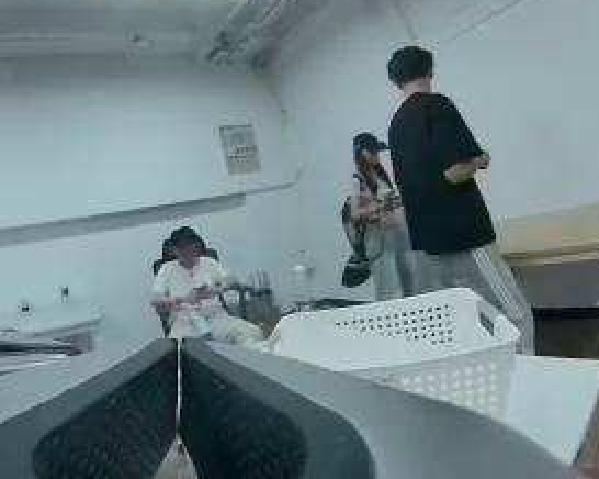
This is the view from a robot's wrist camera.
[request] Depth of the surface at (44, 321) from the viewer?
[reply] 1.75 meters
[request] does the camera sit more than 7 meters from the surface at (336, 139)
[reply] no
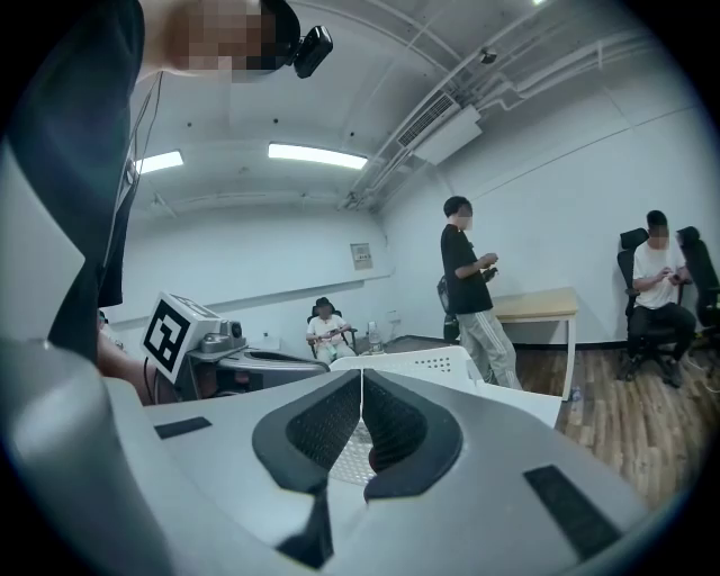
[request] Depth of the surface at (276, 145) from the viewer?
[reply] 1.38 meters
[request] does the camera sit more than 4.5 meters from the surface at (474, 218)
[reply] no
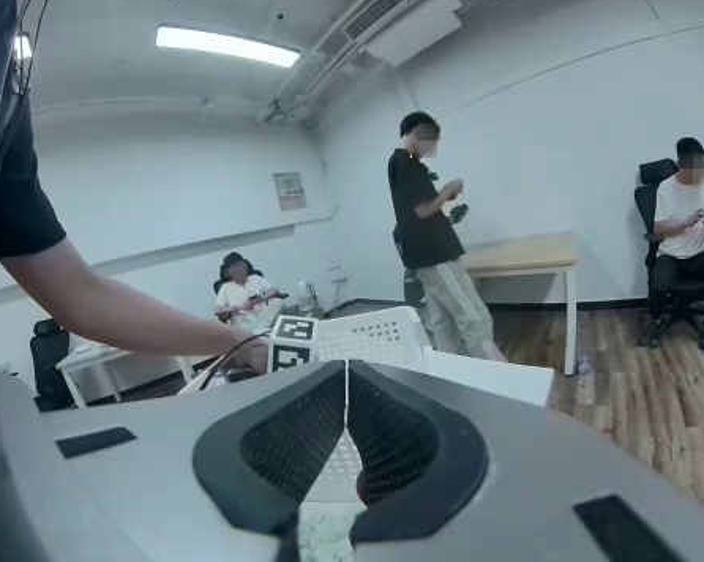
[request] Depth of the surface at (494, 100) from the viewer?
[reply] 1.68 meters
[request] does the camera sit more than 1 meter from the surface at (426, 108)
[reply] yes
